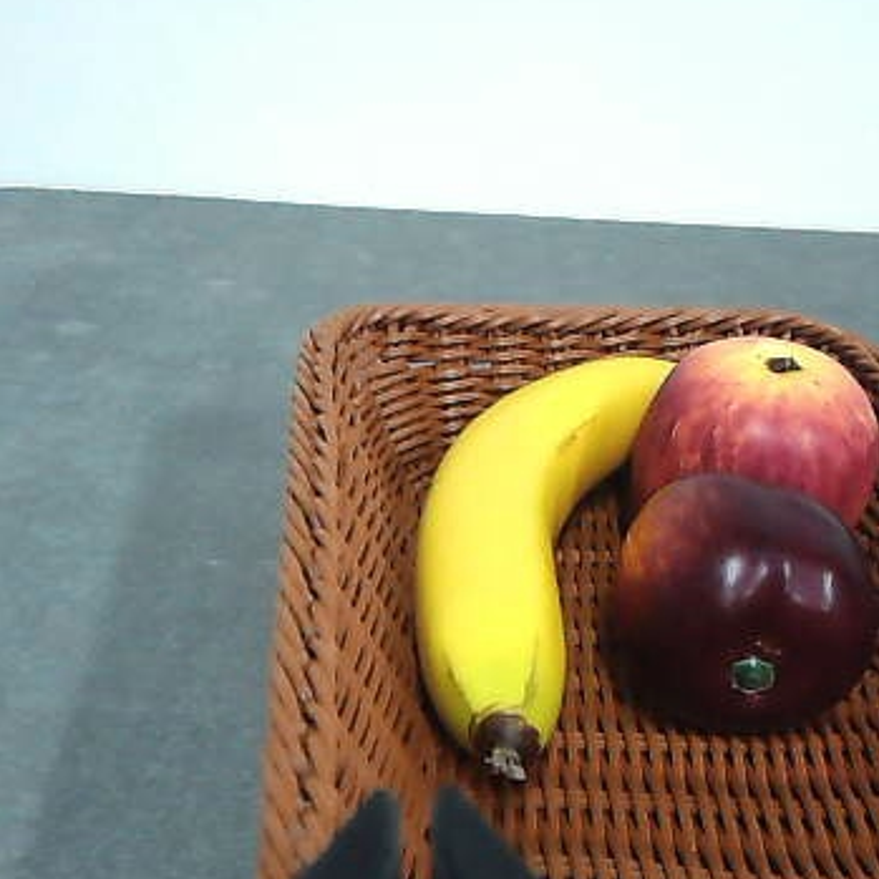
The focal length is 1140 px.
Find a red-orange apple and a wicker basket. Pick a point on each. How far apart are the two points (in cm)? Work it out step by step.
Red-orange apple: pixel (756, 424), depth ≈ 31.8 cm
Wicker basket: pixel (326, 598), depth ≈ 25.5 cm
Offset across the image ≈ 12.3 cm
Depth offset = 31.8 − 25.5 = 6.3 cm
Distance = √(offset across the image² + depth offset²) = √(12.3² + 6.3²) = 13.8 cm
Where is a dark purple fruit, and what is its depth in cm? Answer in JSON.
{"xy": [744, 603], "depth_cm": 27.2}
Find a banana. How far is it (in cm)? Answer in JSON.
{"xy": [512, 560], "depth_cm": 29.6}
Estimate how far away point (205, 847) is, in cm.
27.0
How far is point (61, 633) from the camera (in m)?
0.34
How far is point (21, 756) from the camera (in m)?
0.29
